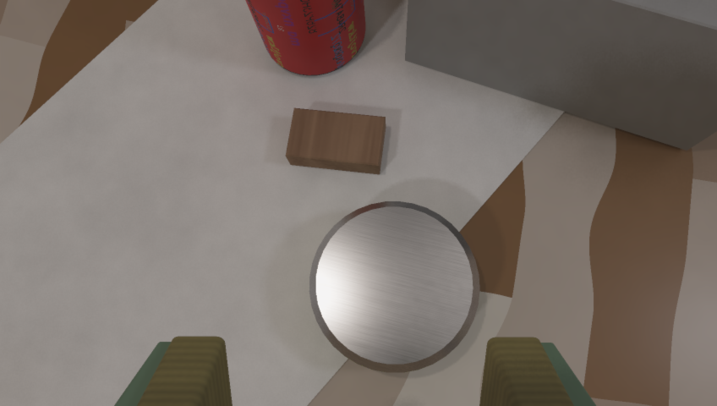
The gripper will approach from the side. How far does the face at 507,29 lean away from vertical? Around 0°
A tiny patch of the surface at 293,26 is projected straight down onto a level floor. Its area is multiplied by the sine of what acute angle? Around 0°
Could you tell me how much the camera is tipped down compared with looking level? Around 75°
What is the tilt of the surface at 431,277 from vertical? Around 90°
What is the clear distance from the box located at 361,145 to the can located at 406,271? Around 25 mm
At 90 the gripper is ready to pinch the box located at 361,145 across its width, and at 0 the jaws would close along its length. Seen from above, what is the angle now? Around 8°
